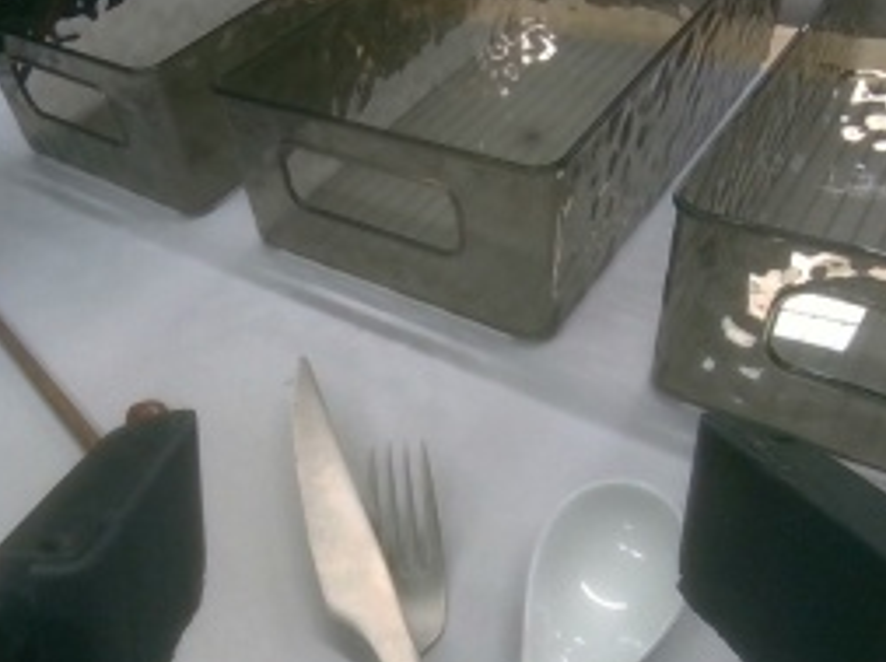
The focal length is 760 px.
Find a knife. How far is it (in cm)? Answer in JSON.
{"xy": [355, 583], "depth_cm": 21.9}
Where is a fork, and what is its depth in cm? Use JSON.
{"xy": [404, 492], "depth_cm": 25.5}
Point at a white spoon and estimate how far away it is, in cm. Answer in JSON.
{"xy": [604, 572], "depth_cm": 21.2}
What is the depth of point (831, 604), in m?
0.073
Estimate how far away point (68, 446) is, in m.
0.289
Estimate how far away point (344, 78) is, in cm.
36.5
